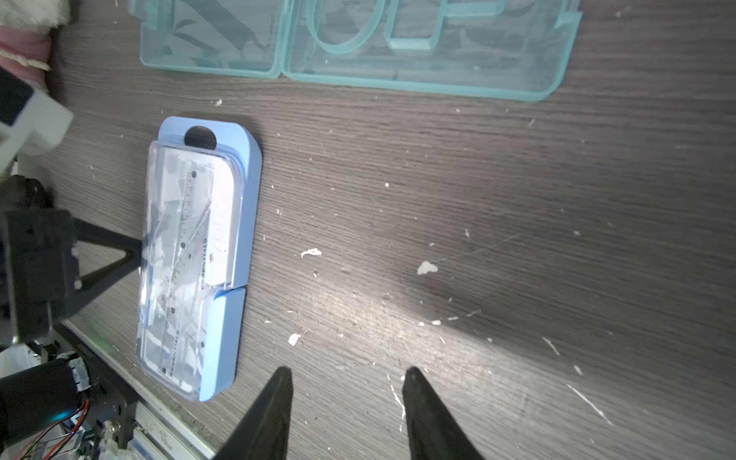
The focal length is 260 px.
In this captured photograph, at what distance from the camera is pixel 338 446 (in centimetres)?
17.3

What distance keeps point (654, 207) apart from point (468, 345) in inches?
3.74

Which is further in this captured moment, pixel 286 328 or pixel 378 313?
pixel 286 328

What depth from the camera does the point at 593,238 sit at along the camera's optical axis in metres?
0.11

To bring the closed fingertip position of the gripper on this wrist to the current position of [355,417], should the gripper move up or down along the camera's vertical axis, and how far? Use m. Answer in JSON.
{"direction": "down", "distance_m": 0.061}

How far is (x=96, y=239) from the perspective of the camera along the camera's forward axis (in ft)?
0.60

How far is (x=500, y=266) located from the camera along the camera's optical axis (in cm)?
12.8

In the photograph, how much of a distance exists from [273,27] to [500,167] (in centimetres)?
16.8

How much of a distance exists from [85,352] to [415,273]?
401mm

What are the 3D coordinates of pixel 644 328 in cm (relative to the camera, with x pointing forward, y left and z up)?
(10.7, -12.0, -3.8)

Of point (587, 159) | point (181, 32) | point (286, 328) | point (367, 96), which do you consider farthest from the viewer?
point (181, 32)

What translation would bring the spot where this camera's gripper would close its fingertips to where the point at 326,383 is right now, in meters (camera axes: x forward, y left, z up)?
(0.079, 0.021, -0.045)

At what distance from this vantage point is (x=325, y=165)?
0.17m

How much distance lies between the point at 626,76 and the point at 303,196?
164 millimetres

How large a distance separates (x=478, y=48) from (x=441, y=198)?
69mm

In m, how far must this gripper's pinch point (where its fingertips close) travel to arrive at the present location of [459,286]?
0.07

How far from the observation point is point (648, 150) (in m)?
0.10

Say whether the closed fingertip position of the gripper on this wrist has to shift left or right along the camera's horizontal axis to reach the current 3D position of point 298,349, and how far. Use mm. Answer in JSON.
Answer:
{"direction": "left", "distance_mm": 41}

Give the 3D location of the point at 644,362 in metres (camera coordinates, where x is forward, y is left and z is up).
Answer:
(0.107, -0.121, -0.051)

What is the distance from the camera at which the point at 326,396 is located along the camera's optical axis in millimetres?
175

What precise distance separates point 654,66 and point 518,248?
0.08 m

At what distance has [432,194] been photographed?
13.9 cm

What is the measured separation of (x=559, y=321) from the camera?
0.391ft

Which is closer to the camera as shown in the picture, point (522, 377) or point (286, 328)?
point (522, 377)

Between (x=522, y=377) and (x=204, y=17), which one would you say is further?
(x=204, y=17)

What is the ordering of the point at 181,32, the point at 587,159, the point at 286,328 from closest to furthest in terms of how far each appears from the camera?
the point at 587,159
the point at 286,328
the point at 181,32

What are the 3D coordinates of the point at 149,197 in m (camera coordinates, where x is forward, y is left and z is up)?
(0.207, 0.167, 0.025)
